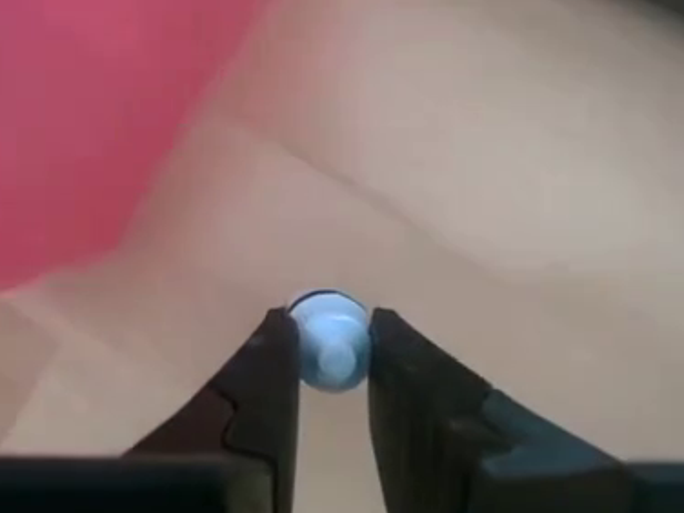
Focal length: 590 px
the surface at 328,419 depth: 0.191 m
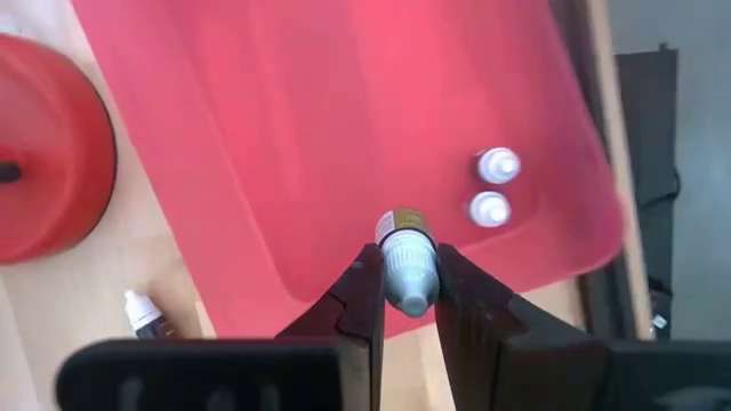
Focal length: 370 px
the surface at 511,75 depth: 0.216 m
